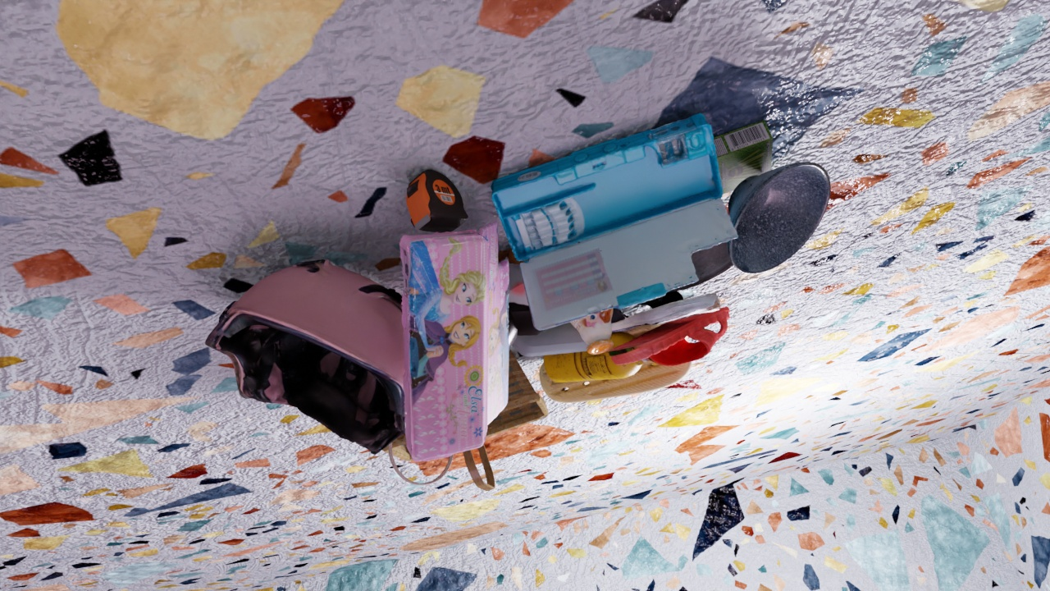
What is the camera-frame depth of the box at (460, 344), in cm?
76.1
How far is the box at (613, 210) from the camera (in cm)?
77.7
